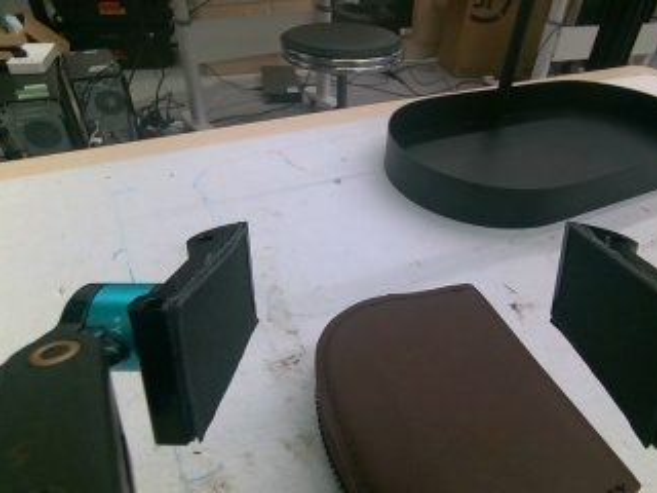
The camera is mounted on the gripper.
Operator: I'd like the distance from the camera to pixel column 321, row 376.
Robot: 0.162 m.
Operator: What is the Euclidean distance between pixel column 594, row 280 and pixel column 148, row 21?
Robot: 2.741 m.
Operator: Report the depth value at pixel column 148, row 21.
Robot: 2.370 m.
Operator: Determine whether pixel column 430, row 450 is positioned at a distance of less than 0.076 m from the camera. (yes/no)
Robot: No.
